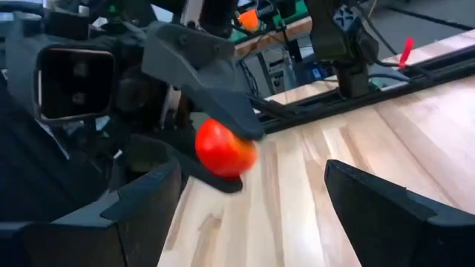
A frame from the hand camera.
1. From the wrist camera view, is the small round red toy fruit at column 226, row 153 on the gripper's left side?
Yes
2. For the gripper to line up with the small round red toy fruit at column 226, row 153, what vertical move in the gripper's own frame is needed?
Up by 0.7 cm
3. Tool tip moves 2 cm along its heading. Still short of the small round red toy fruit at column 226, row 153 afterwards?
No
